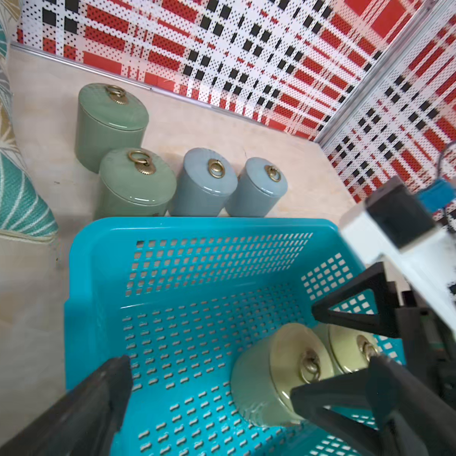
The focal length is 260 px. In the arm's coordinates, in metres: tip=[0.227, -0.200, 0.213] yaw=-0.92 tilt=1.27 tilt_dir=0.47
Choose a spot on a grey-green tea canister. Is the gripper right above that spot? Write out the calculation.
Grey-green tea canister: pixel (113, 117)
Spot straight below the gripper: (129, 433)
Error right in the picture ≈ -0.121 m
Error up in the picture ≈ 0.272 m
Picture right, in the arm's axes = (cos(yaw), sin(yaw)) = (cos(-0.92), sin(-0.92)) = (0.606, -0.796)
Picture up, in the arm's axes = (-sin(yaw), cos(yaw)) = (0.796, 0.606)
Move = error right × picture right + error up × picture up = -0.121 × (0.606, -0.796) + 0.272 × (0.796, 0.606) = (0.143, 0.261) m
New position = tip + move = (0.227, -0.200) + (0.143, 0.261) = (0.370, 0.061) m
Length of the move = √(0.143² + 0.261²) = 0.298 m
Lined up (within 0.02 m)? 0.298 ≥ 0.02, so no
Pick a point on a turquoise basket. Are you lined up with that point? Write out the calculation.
Turquoise basket: pixel (181, 288)
Spot straight below the gripper: (129, 433)
Error right in the picture ≈ 0.018 m
Error up in the picture ≈ 0.133 m
Picture right, in the arm's axes = (cos(yaw), sin(yaw)) = (cos(-0.92), sin(-0.92)) = (0.606, -0.796)
Picture up, in the arm's axes = (-sin(yaw), cos(yaw)) = (0.796, 0.606)
Move = error right × picture right + error up × picture up = 0.018 × (0.606, -0.796) + 0.133 × (0.796, 0.606) = (0.117, 0.066) m
New position = tip + move = (0.227, -0.200) + (0.117, 0.066) = (0.344, -0.134) m
Length of the move = √(0.117² + 0.066²) = 0.134 m
Lined up (within 0.02 m)? 0.134 ≥ 0.02, so no
